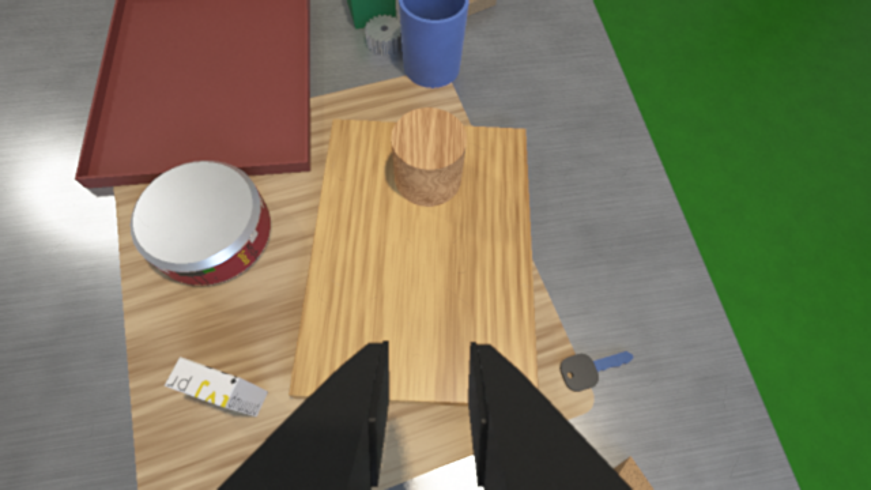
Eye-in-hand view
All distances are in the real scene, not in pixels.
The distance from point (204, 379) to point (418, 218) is 0.168 m.
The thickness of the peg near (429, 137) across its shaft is 0.050 m.
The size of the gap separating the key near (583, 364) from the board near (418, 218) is 0.019 m.
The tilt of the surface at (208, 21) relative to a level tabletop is 0°.
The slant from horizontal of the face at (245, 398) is 90°.
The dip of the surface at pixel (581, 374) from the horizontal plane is 0°.
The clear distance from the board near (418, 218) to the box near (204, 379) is 0.017 m.
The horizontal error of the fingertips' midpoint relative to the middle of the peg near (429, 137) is 0.173 m.
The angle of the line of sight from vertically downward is 25°.
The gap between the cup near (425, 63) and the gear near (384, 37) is 0.009 m.
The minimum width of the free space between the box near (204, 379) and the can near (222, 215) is 0.061 m.
